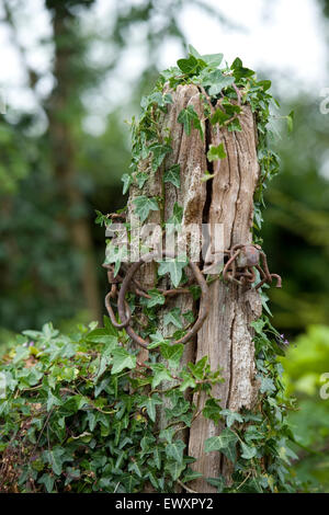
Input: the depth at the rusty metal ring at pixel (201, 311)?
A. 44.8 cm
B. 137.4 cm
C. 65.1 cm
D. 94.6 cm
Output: D.
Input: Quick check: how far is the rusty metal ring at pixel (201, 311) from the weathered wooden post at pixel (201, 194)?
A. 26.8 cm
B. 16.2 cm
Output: B.
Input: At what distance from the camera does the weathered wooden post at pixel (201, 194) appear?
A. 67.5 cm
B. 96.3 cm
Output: B.
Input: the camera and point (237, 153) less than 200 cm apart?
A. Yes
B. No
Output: A.
